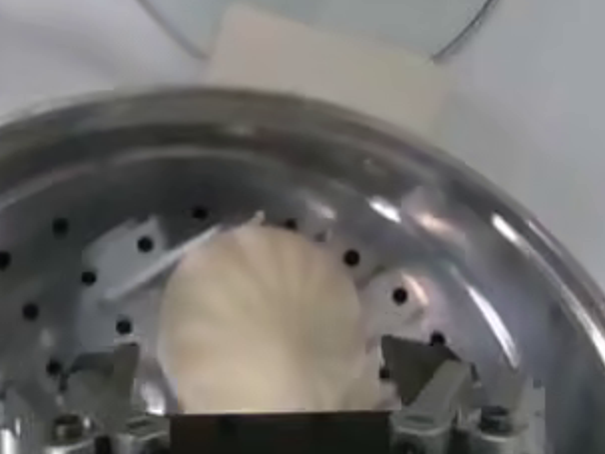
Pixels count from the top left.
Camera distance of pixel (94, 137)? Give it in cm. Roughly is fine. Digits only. 26
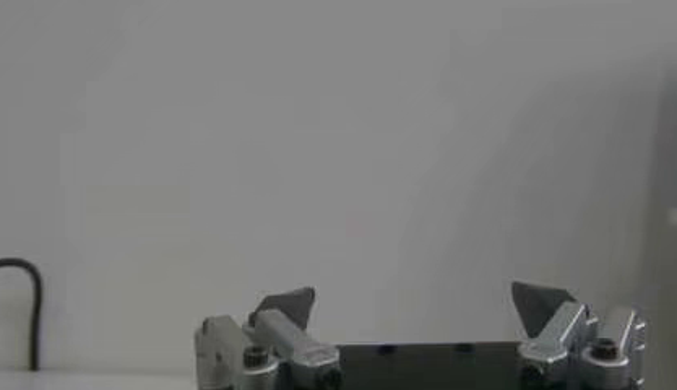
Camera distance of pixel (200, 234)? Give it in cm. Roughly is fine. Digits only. 56
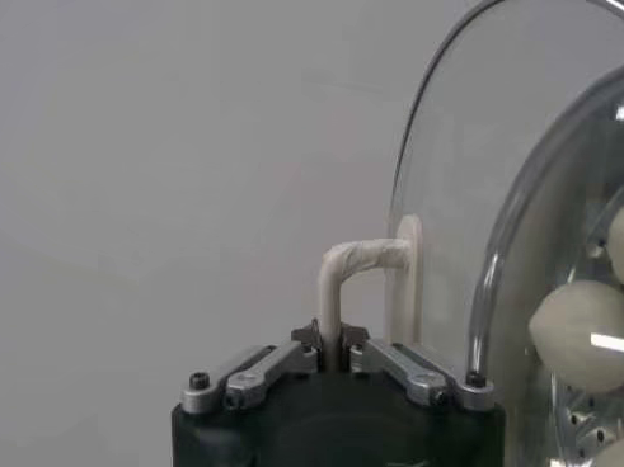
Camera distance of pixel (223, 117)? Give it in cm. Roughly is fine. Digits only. 51
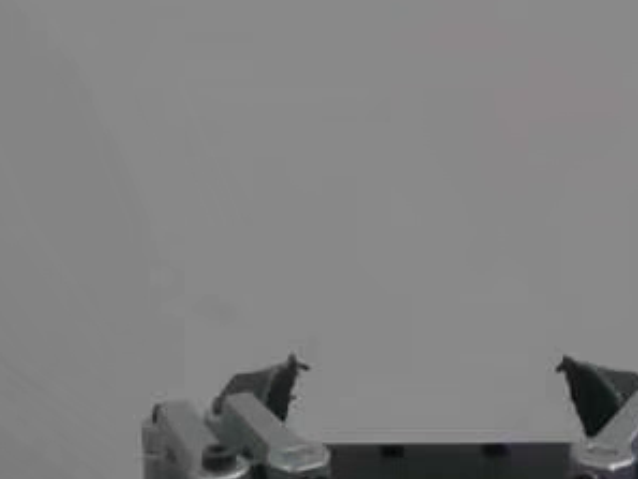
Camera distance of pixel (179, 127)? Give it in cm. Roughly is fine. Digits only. 52
